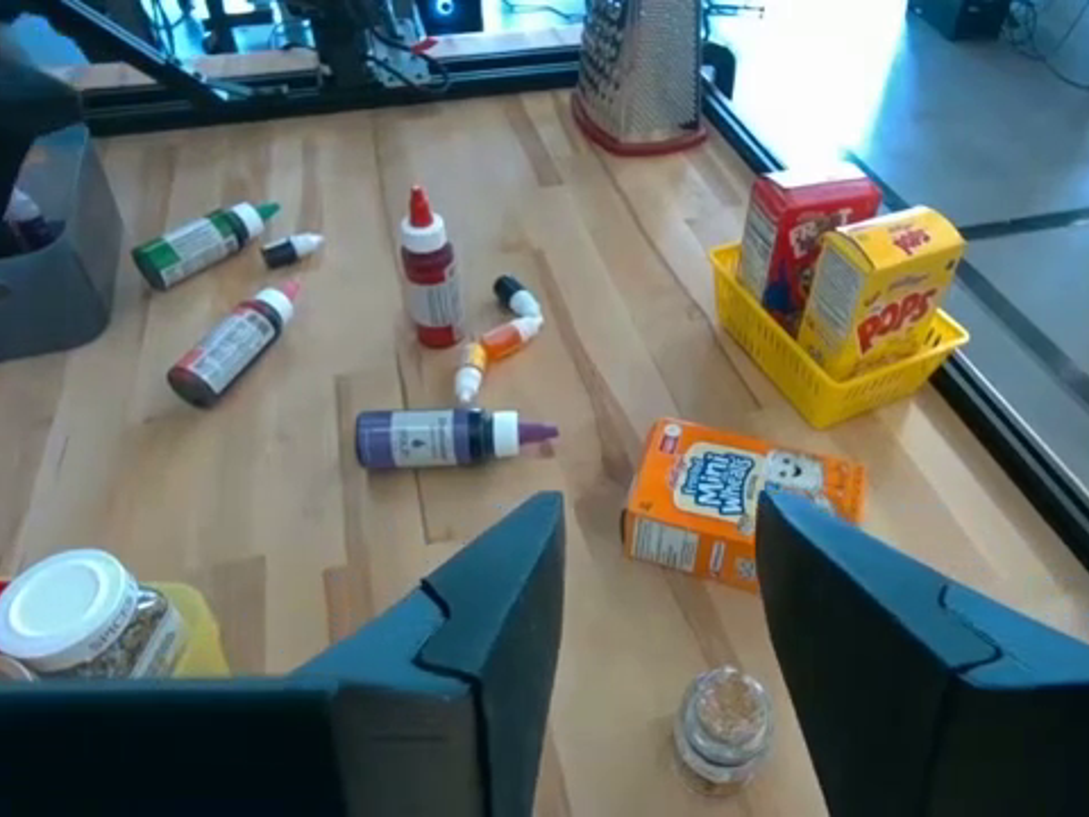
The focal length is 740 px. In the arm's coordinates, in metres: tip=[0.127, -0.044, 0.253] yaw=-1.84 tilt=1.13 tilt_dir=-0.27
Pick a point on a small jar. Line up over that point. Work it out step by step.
Small jar: pixel (722, 725)
Going straight down, the gripper lands: below the image
Gap right in the image ≈ 0.035 m
Gap up in the image ≈ 0.051 m
Image right, in the arm's axes = (cos(yaw), sin(yaw)) = (cos(-1.84), sin(-1.84)) = (-0.266, -0.964)
Image up, in the arm's axes = (-sin(yaw), cos(yaw)) = (0.964, -0.266)
Move = gap right × image right + gap up × image up = 0.035 × (-0.266, -0.964) + 0.051 × (0.964, -0.266) = (0.040, -0.047) m
Target = tip + move = (0.127, -0.044) + (0.040, -0.047) = (0.167, -0.091) m
Distance to move = √(0.040² + (-0.047)²) = 0.062 m
Lined up already (within 0.02 m)? 0.062 ≥ 0.02, so no
